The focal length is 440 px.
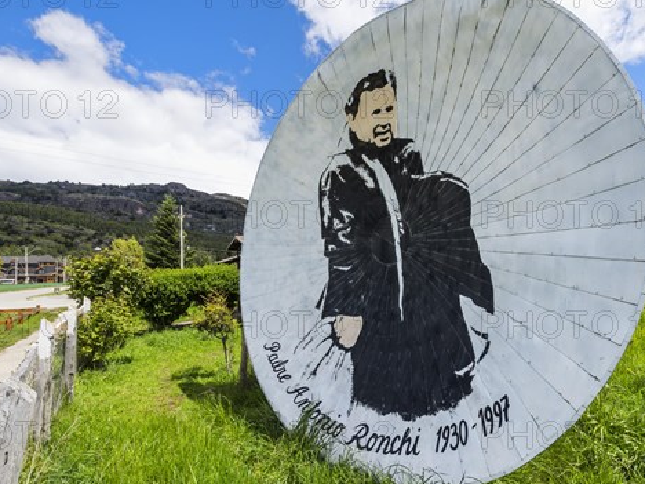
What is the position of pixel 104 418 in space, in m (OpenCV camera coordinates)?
(-2.31, 1.87, 4.71)

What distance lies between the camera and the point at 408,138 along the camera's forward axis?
3271 millimetres

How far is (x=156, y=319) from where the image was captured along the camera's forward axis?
13732mm

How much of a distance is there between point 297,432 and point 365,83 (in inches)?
107

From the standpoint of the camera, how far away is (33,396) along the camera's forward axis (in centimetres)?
262

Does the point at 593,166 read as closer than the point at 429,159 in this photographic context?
Yes

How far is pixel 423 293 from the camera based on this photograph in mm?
3138

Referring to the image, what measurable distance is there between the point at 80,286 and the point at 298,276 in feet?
29.1

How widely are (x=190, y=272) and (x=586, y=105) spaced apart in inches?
521

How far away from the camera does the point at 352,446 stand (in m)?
3.15

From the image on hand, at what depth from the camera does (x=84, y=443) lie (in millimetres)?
3557

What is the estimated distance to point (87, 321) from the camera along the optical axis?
809 centimetres

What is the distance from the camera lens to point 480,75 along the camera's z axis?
2941mm

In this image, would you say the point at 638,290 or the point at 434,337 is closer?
the point at 638,290

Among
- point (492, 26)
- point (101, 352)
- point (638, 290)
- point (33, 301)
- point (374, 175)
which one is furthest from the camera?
point (33, 301)

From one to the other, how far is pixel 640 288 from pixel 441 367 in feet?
4.20

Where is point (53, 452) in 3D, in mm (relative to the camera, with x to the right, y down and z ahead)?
(-1971, 1549, 3267)

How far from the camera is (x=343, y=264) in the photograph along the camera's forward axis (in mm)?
3481

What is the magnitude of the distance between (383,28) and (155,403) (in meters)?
5.16

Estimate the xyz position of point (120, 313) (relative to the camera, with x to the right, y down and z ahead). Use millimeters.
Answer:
(-3945, 1412, 8738)

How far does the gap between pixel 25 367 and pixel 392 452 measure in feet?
9.27

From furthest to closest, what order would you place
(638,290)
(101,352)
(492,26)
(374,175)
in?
(101,352), (374,175), (492,26), (638,290)
